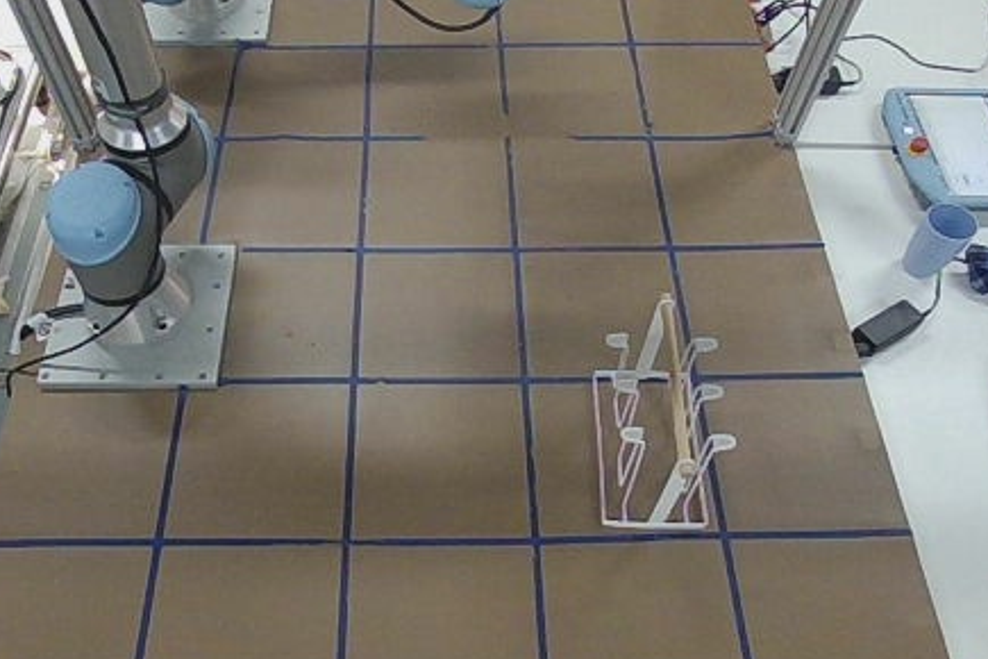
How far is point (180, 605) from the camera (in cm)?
102.7
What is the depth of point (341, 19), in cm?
157.8
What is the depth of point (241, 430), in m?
1.145
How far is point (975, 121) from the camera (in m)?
1.520
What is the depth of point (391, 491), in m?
1.098
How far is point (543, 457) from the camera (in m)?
1.120
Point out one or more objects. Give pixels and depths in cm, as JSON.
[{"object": "aluminium frame post", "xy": [832, 28], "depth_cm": 121.8}, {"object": "white wire cup rack", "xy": [655, 451], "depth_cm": 111.8}, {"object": "black power adapter", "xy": [898, 319], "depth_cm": 129.9}, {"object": "blue cup on desk", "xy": [945, 228], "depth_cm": 130.8}]
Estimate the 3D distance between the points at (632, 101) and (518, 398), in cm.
64.7
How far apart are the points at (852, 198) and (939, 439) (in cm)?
47.3
